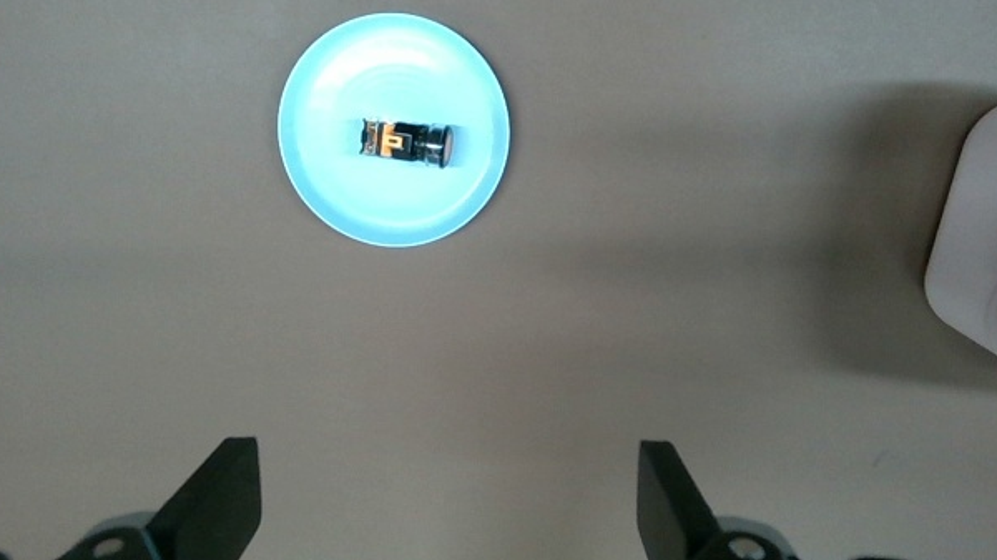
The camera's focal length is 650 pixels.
- required lateral move for the round pale blue plate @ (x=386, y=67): left
- the round pale blue plate distance from viewpoint: 51.5 cm
